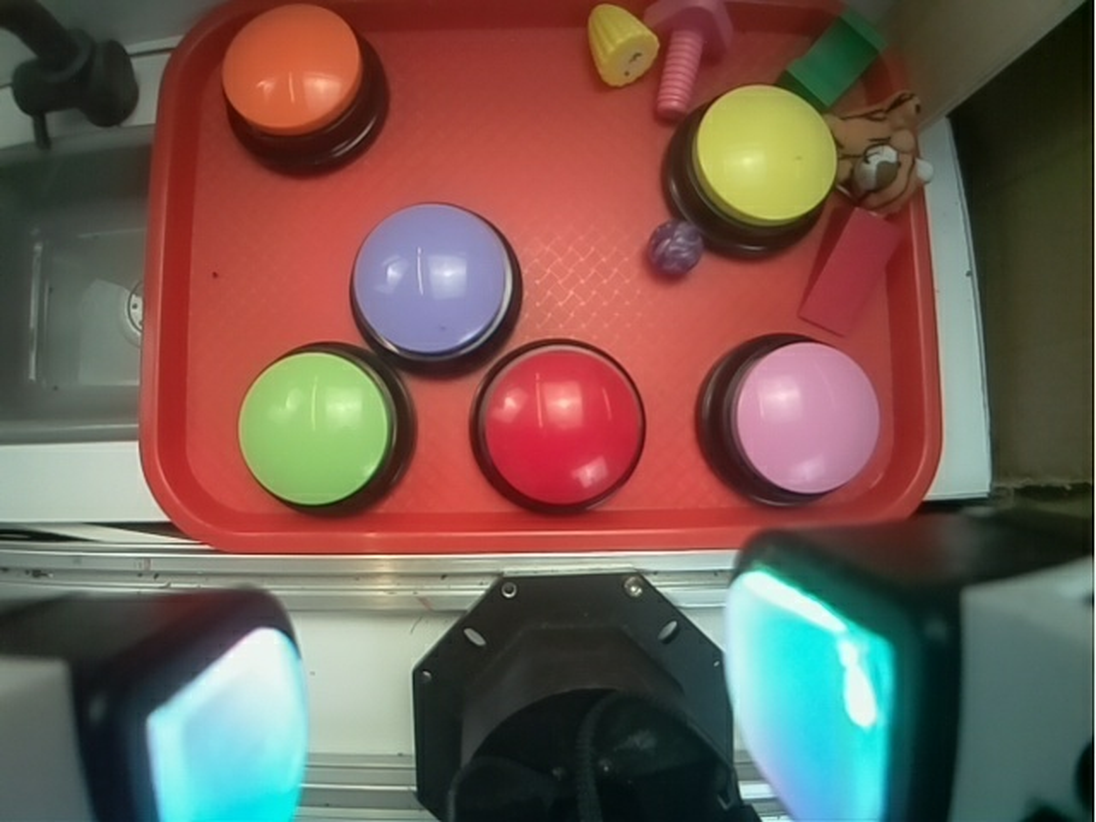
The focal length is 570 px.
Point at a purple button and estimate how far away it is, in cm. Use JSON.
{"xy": [437, 281], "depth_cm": 26.0}
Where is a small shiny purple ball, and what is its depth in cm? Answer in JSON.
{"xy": [673, 249], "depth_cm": 27.0}
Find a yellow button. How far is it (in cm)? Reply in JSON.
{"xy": [764, 156], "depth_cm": 26.0}
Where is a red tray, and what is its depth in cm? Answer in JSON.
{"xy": [189, 225], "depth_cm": 29.3}
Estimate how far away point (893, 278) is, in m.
0.295
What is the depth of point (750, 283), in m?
0.296
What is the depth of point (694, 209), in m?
0.280
